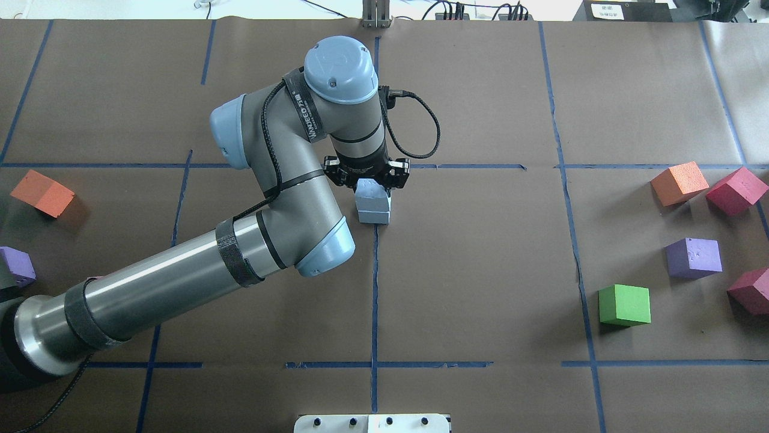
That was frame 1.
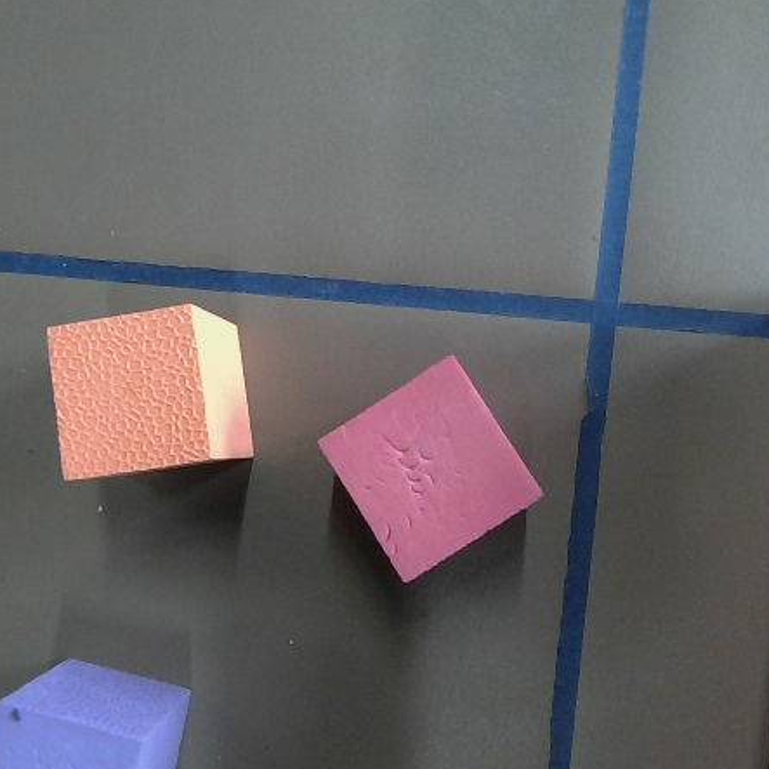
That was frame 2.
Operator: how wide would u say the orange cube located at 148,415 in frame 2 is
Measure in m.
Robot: 0.080 m
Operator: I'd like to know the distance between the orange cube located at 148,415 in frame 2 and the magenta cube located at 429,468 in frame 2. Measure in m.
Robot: 0.107 m
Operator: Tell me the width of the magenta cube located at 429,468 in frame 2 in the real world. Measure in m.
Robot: 0.059 m
